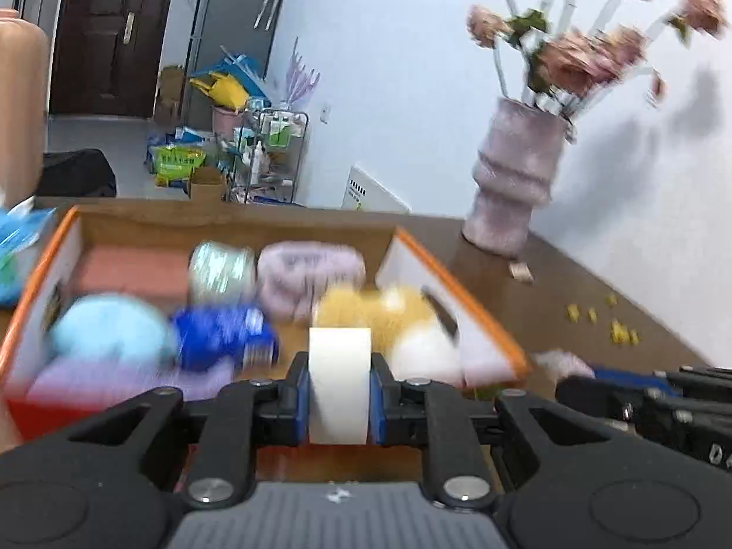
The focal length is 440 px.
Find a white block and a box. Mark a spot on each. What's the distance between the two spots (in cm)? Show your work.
White block: at (340, 379), depth ≈ 12.9 cm
Box: at (428, 282), depth ≈ 40.3 cm
Offset in the image plane ≈ 8.3 cm
Depth offset = 40.3 - 12.9 = 27.4 cm
Straight-line distance = sqrt(offset in the image plane^2 + depth offset^2) = sqrt(8.3^2 + 27.4^2) = 28.6 cm
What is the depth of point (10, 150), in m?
0.347
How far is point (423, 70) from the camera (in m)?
1.233
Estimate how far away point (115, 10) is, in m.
3.462
